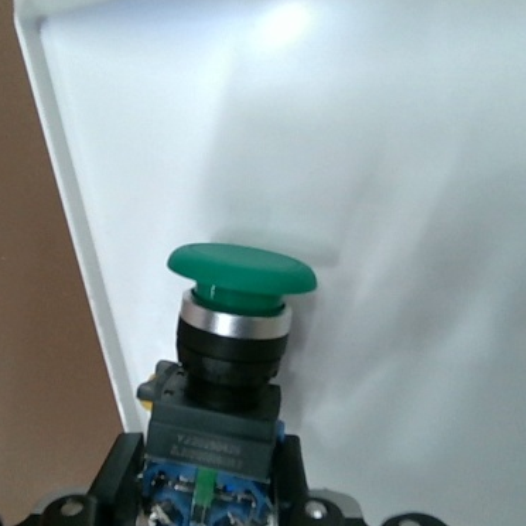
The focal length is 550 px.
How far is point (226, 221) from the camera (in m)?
0.182
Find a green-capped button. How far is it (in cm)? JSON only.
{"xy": [245, 280], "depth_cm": 14.4}
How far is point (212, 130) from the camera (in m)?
0.173
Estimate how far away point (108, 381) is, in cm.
26.6
